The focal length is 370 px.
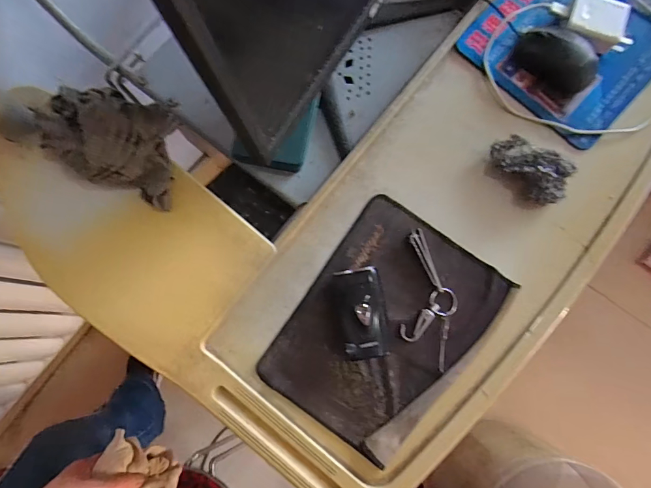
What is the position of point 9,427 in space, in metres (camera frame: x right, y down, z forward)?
(-0.856, 0.497, 0.984)

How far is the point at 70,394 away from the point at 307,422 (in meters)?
1.060

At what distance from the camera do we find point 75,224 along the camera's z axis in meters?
0.367

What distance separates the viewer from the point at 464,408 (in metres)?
0.393

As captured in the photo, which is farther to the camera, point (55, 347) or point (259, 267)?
point (55, 347)

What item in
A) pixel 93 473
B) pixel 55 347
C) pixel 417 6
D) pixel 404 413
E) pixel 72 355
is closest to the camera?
pixel 404 413

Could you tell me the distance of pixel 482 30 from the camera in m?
0.467

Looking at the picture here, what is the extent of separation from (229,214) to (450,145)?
0.879ft

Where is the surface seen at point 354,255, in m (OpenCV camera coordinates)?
(0.032, 0.013, 0.412)

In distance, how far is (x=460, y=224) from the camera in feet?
1.448

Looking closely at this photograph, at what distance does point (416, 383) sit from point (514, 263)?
17.4cm

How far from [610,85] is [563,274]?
0.242 meters

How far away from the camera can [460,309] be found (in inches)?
15.93

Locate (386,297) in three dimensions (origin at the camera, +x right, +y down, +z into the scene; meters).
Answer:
(0.068, 0.059, 0.412)

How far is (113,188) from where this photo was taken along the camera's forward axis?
1.229 feet

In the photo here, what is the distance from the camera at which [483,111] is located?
0.448 meters

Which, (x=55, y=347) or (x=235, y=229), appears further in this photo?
(x=55, y=347)

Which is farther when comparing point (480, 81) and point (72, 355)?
point (72, 355)

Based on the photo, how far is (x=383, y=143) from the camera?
442 millimetres

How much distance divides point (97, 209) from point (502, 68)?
48.8 cm

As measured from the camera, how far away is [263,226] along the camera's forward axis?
0.484m

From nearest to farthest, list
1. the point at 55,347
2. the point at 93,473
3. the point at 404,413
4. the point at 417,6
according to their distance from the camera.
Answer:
the point at 404,413
the point at 93,473
the point at 417,6
the point at 55,347

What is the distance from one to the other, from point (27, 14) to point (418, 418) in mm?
702
